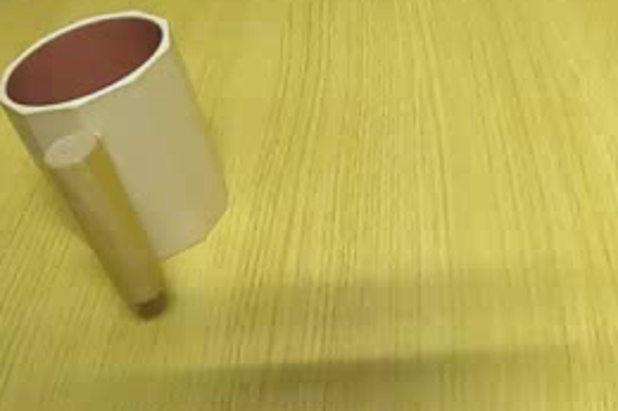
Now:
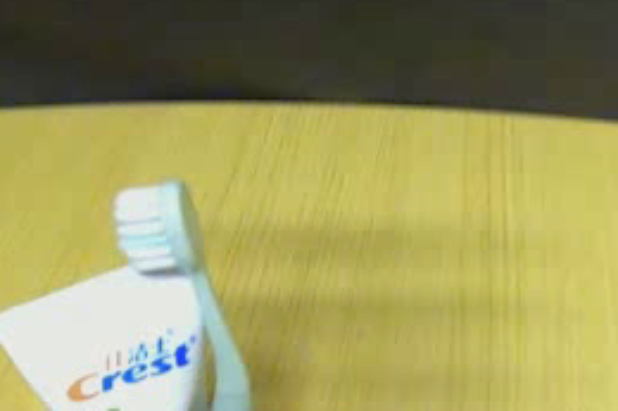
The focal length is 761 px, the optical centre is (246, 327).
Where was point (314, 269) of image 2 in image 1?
[186, 33]
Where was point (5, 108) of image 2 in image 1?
out of view
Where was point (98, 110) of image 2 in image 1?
out of view
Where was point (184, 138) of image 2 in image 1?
out of view
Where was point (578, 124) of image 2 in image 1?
out of view
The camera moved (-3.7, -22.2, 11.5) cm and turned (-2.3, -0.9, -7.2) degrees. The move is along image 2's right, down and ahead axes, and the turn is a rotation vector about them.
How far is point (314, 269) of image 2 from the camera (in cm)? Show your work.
In image 1: (186, 33)
Lens distortion: too large to triangulate
Depth ≈ 36.7 cm
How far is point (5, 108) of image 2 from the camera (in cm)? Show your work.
In image 1: out of view, so can't triangulate
Depth ≈ 49.2 cm
